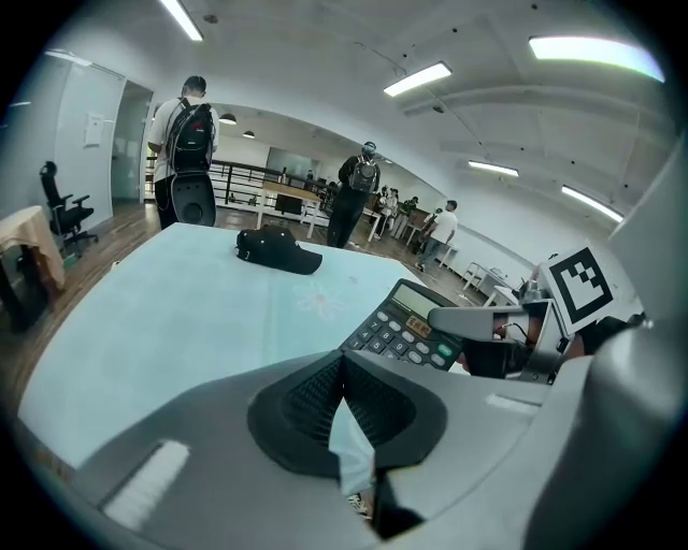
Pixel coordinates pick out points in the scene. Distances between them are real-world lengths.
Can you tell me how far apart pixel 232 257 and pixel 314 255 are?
0.254 meters

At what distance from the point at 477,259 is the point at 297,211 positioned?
4979mm

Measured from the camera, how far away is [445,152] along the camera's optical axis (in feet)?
11.022

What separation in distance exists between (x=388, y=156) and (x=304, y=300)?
422.2 cm

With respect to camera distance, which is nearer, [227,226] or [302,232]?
[227,226]

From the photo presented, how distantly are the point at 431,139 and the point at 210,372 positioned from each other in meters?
5.360

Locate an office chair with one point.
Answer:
[62, 204]

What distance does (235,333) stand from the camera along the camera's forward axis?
0.813 ft

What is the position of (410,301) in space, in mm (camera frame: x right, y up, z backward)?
(100, -43, -224)

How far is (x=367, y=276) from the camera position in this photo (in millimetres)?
611

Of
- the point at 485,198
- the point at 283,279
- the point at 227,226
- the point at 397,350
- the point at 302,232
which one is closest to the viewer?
the point at 397,350

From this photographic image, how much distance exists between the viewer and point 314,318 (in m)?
0.349

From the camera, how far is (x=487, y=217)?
11.174 ft

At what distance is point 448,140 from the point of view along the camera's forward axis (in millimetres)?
2968

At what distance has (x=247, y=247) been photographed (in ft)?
1.429

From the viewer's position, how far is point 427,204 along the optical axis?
4988 mm

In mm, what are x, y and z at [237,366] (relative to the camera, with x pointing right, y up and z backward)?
(-160, -146, -201)

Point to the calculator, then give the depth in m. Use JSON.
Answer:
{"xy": [414, 326], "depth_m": 0.204}

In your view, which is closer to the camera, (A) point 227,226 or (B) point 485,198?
(A) point 227,226
